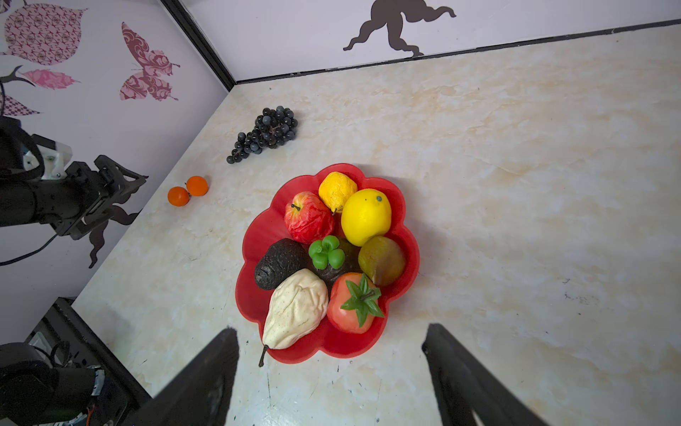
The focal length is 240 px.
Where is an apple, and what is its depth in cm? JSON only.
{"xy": [308, 219], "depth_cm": 32.7}
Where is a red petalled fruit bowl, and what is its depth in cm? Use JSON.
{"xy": [344, 345], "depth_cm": 25.4}
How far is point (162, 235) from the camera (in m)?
0.537
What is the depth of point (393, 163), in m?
0.405
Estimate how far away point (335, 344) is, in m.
0.257
